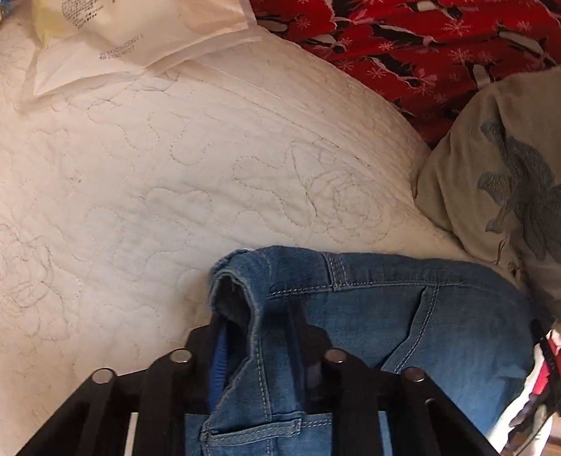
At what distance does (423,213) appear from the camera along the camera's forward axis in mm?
200

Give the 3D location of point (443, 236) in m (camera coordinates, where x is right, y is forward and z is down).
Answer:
(0.144, 0.201, 0.006)

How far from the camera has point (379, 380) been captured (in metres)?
0.070

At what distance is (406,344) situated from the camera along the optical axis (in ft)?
0.501

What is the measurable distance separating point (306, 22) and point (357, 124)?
0.351 ft

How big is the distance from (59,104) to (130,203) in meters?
0.090

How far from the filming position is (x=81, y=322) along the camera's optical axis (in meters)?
0.102

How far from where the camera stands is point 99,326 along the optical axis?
0.106 m

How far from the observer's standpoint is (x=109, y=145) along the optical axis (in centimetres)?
12.0

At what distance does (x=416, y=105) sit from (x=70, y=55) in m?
0.300

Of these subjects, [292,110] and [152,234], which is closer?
[152,234]

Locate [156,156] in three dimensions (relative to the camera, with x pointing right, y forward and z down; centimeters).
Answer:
(-6.6, 12.9, -3.9)

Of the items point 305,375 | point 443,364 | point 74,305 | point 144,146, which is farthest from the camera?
point 443,364

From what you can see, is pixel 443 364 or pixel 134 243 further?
pixel 443 364

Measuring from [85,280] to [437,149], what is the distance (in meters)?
0.258

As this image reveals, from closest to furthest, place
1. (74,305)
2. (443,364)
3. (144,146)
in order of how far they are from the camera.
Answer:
(74,305), (144,146), (443,364)

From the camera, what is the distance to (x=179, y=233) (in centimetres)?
12.8

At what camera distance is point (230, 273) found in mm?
110

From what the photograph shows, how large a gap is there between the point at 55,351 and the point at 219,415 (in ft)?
0.324

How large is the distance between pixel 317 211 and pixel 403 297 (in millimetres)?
81

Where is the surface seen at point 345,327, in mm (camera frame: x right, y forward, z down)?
(38, 141, 57)

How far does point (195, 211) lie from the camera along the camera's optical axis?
0.132 m

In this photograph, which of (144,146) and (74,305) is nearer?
(74,305)
